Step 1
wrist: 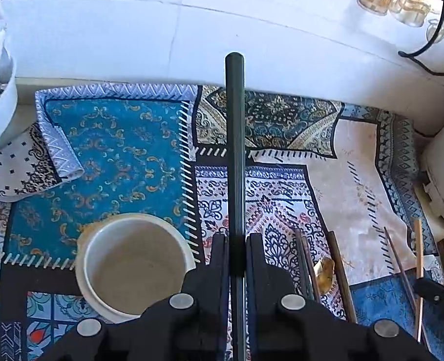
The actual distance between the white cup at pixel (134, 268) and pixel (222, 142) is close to 24.4 cm.
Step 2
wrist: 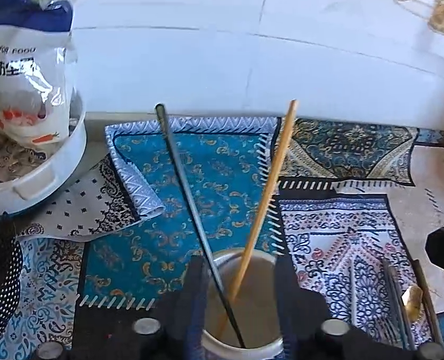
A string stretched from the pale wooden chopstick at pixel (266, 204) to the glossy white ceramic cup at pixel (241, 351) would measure 10.9 cm.
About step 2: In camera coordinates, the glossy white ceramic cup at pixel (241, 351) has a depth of 20.0 cm.
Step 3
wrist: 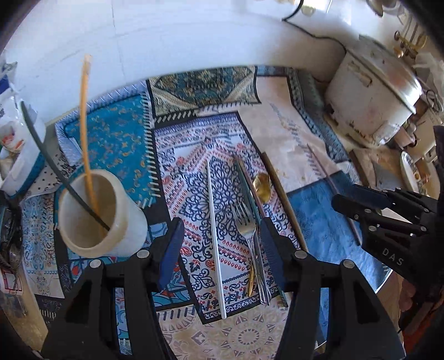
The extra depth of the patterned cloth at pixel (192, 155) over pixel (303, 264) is 20.5 cm.
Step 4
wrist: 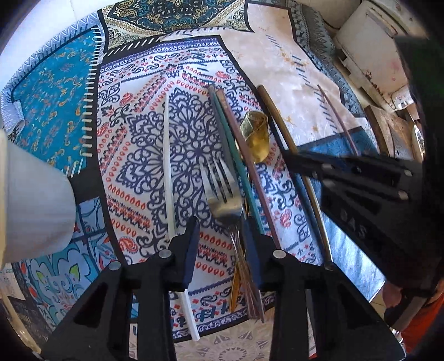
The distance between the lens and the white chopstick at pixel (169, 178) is 13.0 cm.
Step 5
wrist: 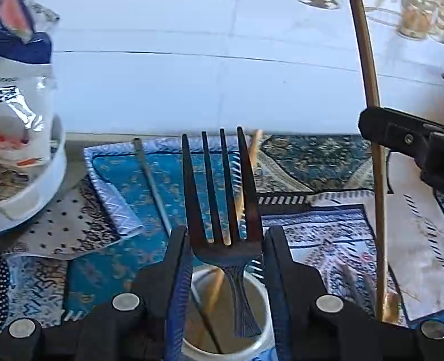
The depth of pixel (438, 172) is 10.4 cm.
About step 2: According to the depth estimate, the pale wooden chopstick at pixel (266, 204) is 24.0 cm from the camera.
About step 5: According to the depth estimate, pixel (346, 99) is 46.1 cm from the camera.
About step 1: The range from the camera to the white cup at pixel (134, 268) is 24.5 cm.
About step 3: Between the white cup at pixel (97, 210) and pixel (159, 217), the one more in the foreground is the white cup at pixel (97, 210).
